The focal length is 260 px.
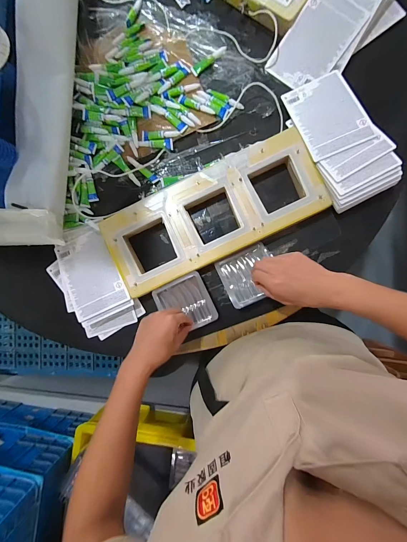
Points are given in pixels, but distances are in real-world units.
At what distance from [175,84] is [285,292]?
18.92 inches

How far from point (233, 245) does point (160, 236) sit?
0.517 ft

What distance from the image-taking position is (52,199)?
48.9 centimetres

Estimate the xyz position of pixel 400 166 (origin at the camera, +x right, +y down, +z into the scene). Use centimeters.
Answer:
(34.3, -18.3, 45.4)

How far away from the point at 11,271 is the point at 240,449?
2.099 ft

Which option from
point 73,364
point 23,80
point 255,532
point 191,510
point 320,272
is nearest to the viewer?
point 255,532

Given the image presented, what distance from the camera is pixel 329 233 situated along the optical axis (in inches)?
20.48

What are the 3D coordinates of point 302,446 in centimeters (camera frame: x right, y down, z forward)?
(8.6, 15.2, 22.5)

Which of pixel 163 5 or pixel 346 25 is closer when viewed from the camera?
pixel 346 25

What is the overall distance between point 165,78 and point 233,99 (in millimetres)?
148

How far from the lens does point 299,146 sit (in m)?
0.491

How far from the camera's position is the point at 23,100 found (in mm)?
474

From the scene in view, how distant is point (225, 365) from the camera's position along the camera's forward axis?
0.460 m

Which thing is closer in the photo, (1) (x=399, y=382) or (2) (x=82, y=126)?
(1) (x=399, y=382)

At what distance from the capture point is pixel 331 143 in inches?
18.83

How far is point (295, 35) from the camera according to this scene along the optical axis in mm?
512

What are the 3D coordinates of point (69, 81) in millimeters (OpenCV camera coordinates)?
(-261, -370, 508)

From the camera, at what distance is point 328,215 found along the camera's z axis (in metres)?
0.519

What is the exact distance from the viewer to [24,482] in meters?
0.488

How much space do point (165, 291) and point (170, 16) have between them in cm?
58.1

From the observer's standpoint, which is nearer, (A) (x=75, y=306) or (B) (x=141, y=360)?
(B) (x=141, y=360)

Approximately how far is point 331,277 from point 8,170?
1.875ft

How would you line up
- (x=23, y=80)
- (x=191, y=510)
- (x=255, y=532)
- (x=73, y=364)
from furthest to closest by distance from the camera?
(x=73, y=364), (x=23, y=80), (x=191, y=510), (x=255, y=532)
